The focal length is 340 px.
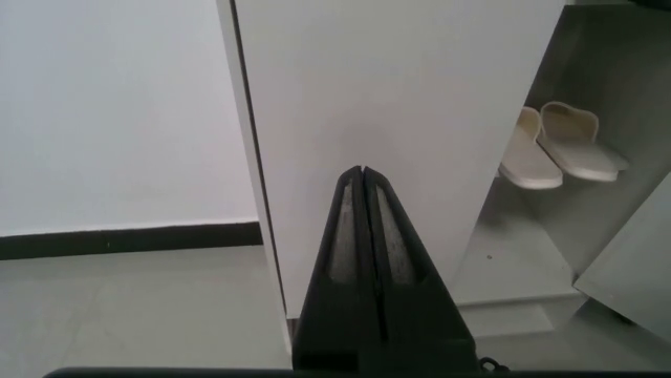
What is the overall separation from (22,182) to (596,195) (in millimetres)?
1031

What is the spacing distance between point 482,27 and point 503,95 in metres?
0.067

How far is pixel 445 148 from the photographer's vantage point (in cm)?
33.5

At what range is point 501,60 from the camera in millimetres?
281

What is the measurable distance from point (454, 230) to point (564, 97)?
383 mm

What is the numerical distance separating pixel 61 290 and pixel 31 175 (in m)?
0.254

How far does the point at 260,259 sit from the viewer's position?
78.9cm

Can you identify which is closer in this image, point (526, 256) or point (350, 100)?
point (350, 100)

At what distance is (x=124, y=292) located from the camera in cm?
72.7

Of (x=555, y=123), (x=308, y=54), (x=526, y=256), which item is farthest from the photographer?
(x=526, y=256)

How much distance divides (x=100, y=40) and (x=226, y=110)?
20.6 centimetres

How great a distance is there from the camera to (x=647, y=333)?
0.681 metres

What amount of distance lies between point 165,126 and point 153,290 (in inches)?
14.13

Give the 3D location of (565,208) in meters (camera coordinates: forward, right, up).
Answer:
(0.608, 0.413, -0.029)

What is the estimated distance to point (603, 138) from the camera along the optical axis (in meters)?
0.520

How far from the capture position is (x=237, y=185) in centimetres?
71.2

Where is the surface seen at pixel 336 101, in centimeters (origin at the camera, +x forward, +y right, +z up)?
(28.8, 0.1, 7.6)

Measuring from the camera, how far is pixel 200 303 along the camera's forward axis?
0.710 m

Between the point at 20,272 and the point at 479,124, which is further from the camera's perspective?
the point at 20,272

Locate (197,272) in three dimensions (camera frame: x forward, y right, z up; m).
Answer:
(0.762, -0.305, -0.179)

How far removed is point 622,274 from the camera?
502 mm

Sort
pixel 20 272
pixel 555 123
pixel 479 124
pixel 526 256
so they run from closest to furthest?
pixel 479 124 → pixel 555 123 → pixel 526 256 → pixel 20 272

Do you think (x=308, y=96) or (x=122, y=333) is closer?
(x=308, y=96)
